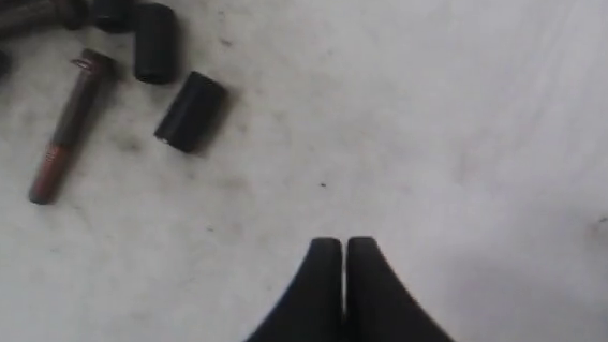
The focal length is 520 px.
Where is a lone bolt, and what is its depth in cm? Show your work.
Position in the image: (70, 125)
Endpoints: (30, 199), (99, 54)
Apparent span = √((99 - 30)² + (199 - 54)²) = 161 px
Physical span ≈ 7.3 cm
Depth = focal length × physical span / apparent span = 520 × 7.3 / 161 = 23.6 cm
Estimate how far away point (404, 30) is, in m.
0.235
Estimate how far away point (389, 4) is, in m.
0.239
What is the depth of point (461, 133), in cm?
22.0
